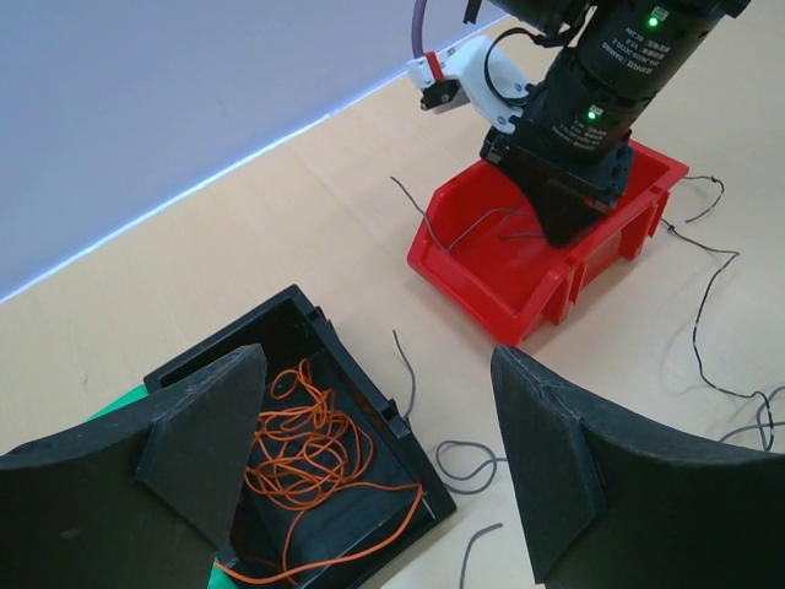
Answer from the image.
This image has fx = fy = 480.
The fingertips would draw even with the black plastic bin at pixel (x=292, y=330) after a forward move of 4.9 inches.
Laterally, the black plastic bin lies away from the gripper tips by 2.8 inches left.
